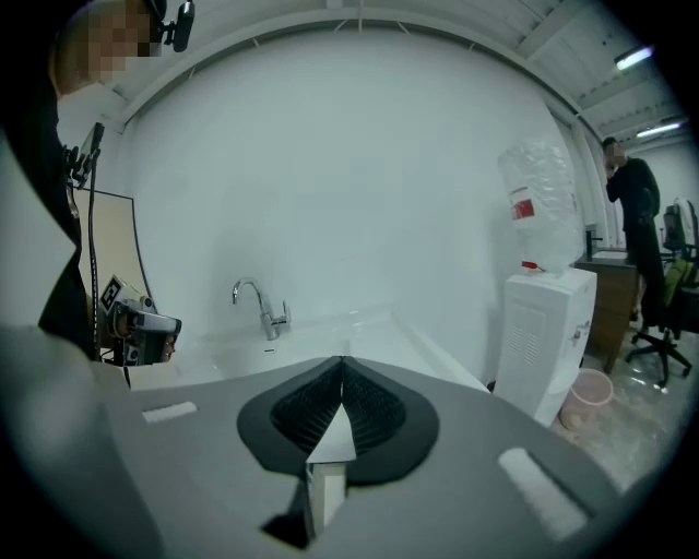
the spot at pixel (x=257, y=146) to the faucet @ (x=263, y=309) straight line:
728 millimetres
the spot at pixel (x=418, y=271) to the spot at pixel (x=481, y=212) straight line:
446 millimetres
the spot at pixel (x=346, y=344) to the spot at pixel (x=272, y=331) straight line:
307 millimetres
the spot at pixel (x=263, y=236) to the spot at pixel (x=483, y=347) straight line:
1219 millimetres
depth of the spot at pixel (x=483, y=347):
702 millimetres
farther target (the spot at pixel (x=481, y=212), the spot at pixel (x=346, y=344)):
the spot at pixel (x=481, y=212)
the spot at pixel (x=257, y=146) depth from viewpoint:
590 millimetres
